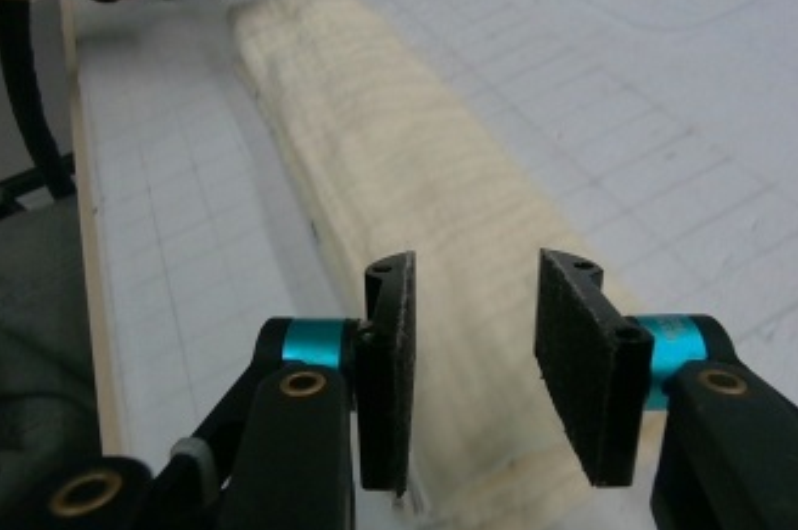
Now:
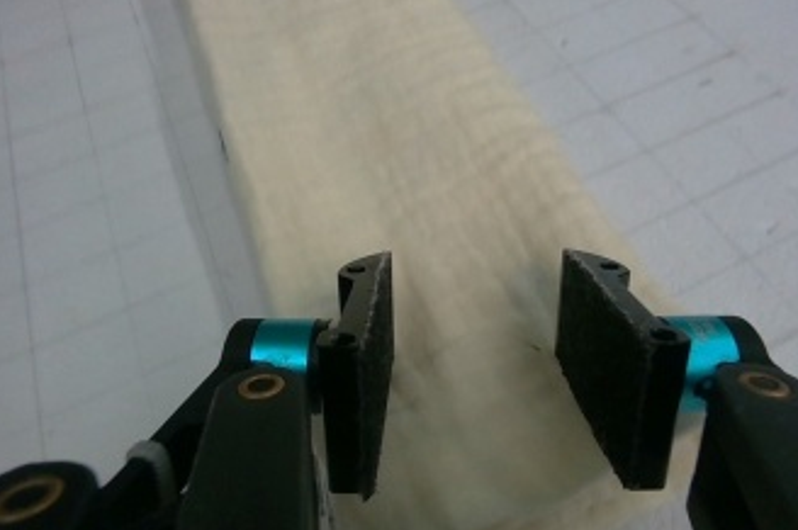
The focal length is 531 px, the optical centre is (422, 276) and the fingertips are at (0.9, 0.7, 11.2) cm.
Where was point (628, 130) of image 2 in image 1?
[613, 196]
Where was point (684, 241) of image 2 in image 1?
[659, 276]
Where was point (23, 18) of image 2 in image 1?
[160, 155]
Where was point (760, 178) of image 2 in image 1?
[715, 224]
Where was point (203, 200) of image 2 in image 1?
[300, 273]
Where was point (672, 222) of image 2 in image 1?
[649, 263]
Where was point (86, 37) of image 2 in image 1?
[206, 164]
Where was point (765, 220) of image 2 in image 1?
[720, 254]
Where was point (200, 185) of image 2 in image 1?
[298, 263]
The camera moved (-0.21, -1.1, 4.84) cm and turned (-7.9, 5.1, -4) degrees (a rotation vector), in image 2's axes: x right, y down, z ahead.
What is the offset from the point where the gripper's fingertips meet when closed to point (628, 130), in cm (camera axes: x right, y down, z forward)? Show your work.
In image 1: (613, 196)
Lens distortion: small
With the camera's turn undone = (613, 196) rotated by (7.9, -5.1, 4) degrees = (573, 135)
Disparity in x = 573 - 628 = -55 px
Pixels from centre = 573 - 422 = 151 px
Depth = (focal length × move right - pixels from centre × move ahead) / disparity = (531 × (-0.21) - 151 × 4.84) / (-55) = (-111.51 - 730.84) / (-55) = -842.35 / (-55) = 15.3 cm
Right of the camera = (x - centre x) × depth / focal length = (628 - 422) × 15.3 / 531 = 5.9 cm
Down from the camera = (y - centre y) × depth / focal length = (130 - 276) × 15.3 / 531 = -4.2 cm
Offset = (right, down, depth) - fingertips = (5.9, -4.2, 15.3) - (0.9, 0.7, 11.2) = (5.0, -4.9, 4.1) cm
Is that point where the fingertips would close? no
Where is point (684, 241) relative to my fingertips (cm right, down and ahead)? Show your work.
In image 1: (659, 276)
Lens distortion: small
With the camera's turn undone = (659, 276) rotated by (7.9, -5.1, 4) degrees = (608, 218)
Disparity in x = 608 - 684 = -76 px
Pixels from centre = 608 - 422 = 186 px
Depth = (focal length × move right - pixels from centre × move ahead) / disparity = (531 × (-0.21) - 186 × 4.84) / (-76) = (-111.51 - 900.24) / (-76) = -1011.75 / (-76) = 13.3 cm
Right of the camera = (x - centre x) × depth / focal length = (684 - 422) × 13.3 / 531 = 6.6 cm
Down from the camera = (y - centre y) × depth / focal length = (241 - 276) × 13.3 / 531 = -0.9 cm
Offset = (right, down, depth) - fingertips = (6.6, -0.9, 13.3) - (0.9, 0.7, 11.2) = (5.7, -1.6, 2.1) cm
Is that point where the fingertips would close? no
